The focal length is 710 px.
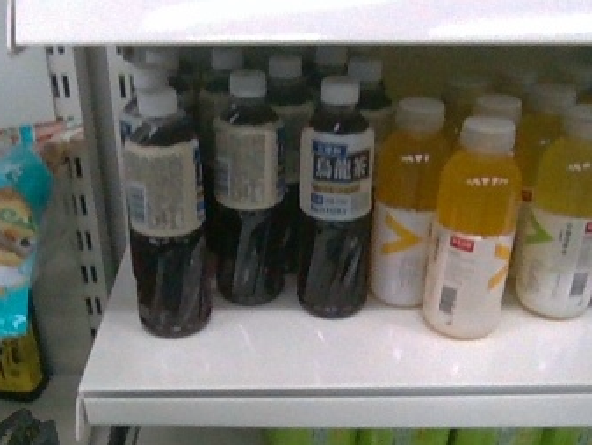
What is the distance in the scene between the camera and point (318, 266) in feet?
2.054

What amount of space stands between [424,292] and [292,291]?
128 mm

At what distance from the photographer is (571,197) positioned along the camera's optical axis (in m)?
0.599

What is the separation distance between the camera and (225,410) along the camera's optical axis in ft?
1.839

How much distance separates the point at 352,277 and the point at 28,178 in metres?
0.329

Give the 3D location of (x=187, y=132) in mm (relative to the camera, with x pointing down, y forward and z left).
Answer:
(-70, 560, 86)

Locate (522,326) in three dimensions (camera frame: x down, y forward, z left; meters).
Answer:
(0.094, 0.639, -0.203)

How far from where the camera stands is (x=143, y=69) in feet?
2.030

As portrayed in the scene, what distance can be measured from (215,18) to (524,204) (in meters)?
0.357

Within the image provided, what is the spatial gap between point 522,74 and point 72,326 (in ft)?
2.086

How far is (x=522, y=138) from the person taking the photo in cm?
64.3

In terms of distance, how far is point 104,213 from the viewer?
2.901 ft

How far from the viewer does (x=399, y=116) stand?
605 millimetres

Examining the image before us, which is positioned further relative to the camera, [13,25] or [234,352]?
[234,352]

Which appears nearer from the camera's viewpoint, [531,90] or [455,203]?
[455,203]

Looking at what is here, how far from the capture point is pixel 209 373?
1.888ft

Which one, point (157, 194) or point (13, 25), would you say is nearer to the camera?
point (13, 25)

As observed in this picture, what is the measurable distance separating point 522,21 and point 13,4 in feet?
0.970

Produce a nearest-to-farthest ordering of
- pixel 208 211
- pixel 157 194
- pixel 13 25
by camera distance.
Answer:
1. pixel 13 25
2. pixel 157 194
3. pixel 208 211

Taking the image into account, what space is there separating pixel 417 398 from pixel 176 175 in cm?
25.9

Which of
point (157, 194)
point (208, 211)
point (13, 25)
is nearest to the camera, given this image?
point (13, 25)

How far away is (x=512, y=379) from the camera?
0.574 m

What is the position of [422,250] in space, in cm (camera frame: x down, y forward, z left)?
(2.5, 62.5, -11.0)
